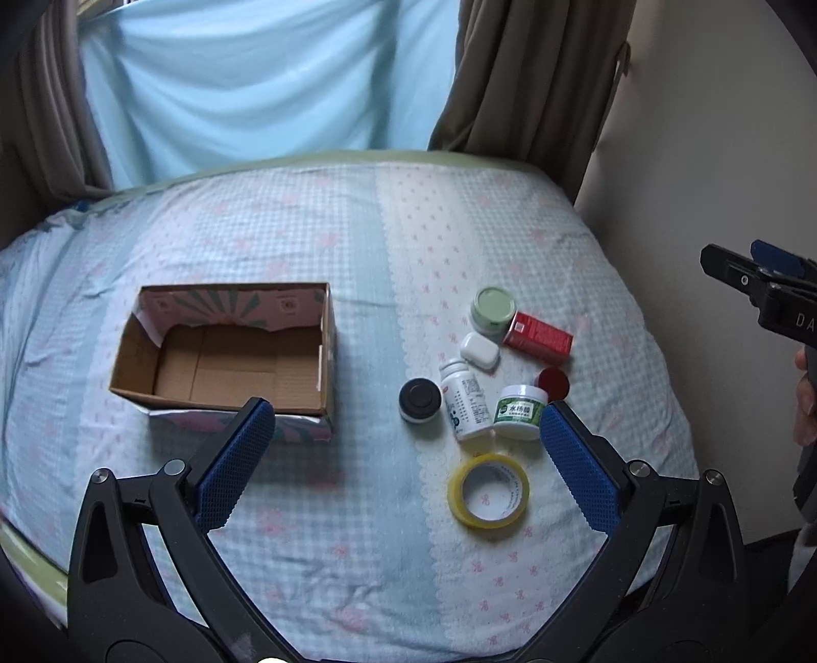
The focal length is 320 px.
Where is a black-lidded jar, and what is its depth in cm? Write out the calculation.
Pixel: (419, 400)
Edges: (419, 378), (419, 424)
Span in pixels = 424 - 378 = 46 px
True span ~ 5.8 cm
Distance from the camera = focal length * true span / span in pixels = 320 * 5.8 / 46 = 40.3 cm
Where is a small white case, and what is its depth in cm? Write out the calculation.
Pixel: (479, 351)
Edges: (462, 341), (498, 362)
Span in pixels = sqrt((498 - 462)**2 + (362 - 341)**2) = 42 px
True span ~ 6.3 cm
Distance from the camera = focal length * true span / span in pixels = 320 * 6.3 / 42 = 48.0 cm
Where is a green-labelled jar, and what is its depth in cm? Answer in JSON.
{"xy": [520, 410], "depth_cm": 35.8}
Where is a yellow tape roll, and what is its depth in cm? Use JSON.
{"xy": [488, 490], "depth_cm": 35.0}
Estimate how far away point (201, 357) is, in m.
0.41
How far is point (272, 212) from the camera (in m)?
0.60
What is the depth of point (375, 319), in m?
0.48
